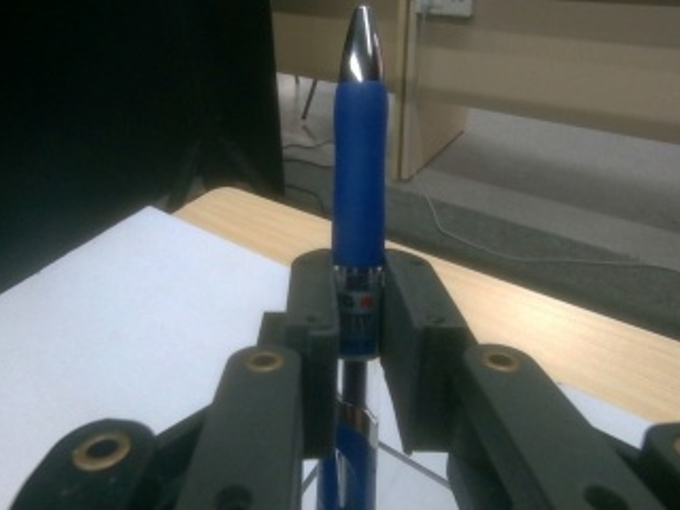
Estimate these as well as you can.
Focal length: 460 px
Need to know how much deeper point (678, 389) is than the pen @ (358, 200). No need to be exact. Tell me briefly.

Close to 9 inches.

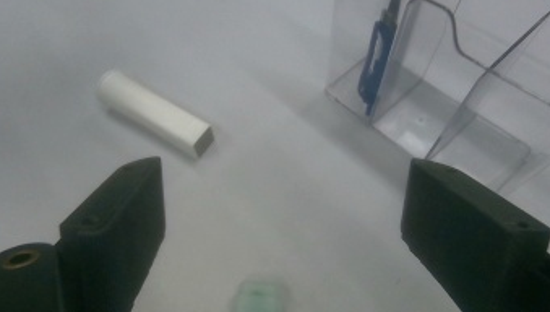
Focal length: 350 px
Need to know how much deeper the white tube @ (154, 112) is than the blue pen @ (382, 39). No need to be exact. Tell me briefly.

Close to 2 inches.

